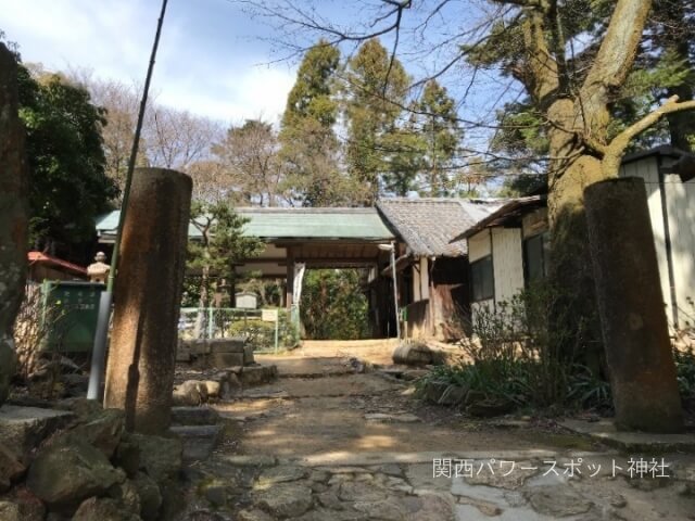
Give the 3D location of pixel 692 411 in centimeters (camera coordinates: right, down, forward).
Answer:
(311, 137, 489)

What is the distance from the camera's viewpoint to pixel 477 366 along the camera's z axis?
607 cm

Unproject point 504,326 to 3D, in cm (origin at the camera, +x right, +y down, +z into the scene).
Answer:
(179, 75, 621)

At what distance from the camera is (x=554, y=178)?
6.59m

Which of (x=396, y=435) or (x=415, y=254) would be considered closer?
(x=396, y=435)

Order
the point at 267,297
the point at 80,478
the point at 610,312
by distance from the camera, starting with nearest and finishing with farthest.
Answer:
the point at 80,478 < the point at 610,312 < the point at 267,297

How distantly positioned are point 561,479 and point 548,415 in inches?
73.8

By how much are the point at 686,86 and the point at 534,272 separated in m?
4.61

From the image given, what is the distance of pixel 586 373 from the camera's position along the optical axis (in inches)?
227

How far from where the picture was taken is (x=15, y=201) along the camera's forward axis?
8.05 feet

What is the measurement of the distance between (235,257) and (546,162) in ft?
27.9

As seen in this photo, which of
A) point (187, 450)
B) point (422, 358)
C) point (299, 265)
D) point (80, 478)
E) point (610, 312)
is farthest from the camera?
point (299, 265)

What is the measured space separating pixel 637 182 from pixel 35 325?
5577mm

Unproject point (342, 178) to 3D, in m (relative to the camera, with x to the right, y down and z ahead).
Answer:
(-0.23, -3.86, 25.55)

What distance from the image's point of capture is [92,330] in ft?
21.1

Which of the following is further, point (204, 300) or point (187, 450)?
point (204, 300)

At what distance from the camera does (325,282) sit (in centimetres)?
2205

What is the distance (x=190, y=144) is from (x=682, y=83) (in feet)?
62.5

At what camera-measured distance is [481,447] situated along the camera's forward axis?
4.23m

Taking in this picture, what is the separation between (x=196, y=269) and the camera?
14180 mm

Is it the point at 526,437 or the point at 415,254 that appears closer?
the point at 526,437

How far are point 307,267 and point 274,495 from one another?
15390 mm

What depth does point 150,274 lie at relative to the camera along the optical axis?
3.86m
